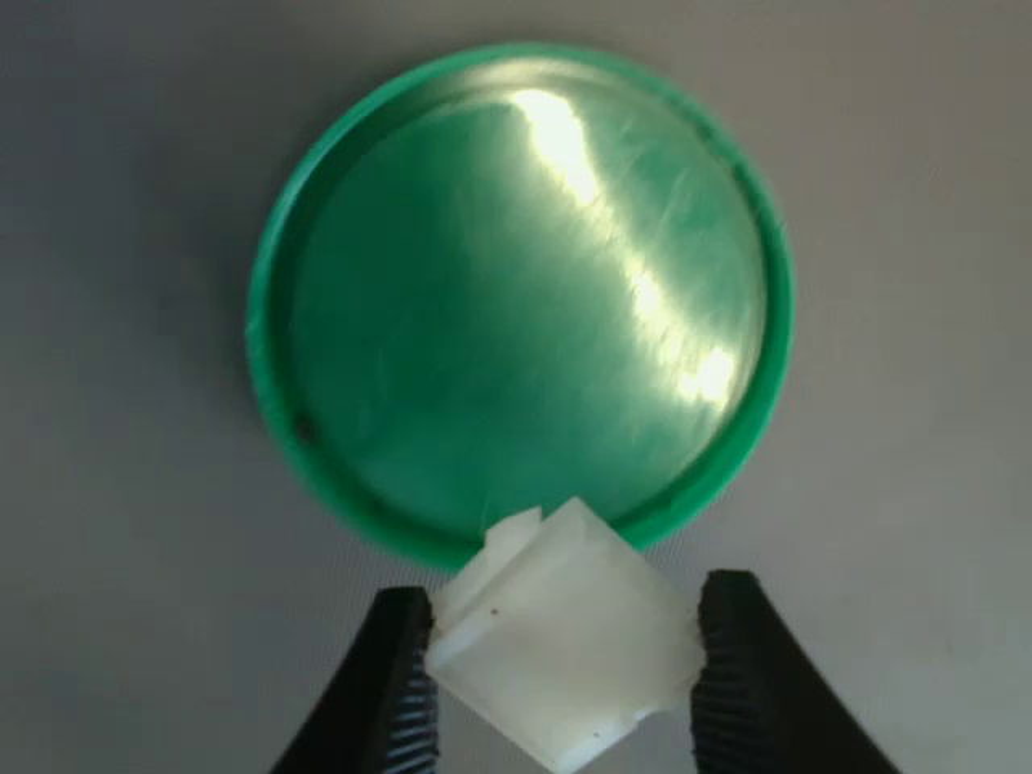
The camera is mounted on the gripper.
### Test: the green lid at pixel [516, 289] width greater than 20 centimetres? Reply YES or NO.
NO

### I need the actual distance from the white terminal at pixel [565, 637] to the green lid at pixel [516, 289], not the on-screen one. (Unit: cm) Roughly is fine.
~6 centimetres

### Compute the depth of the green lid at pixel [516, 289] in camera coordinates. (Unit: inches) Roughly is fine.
~6 inches

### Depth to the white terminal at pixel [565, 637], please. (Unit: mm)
~116 millimetres

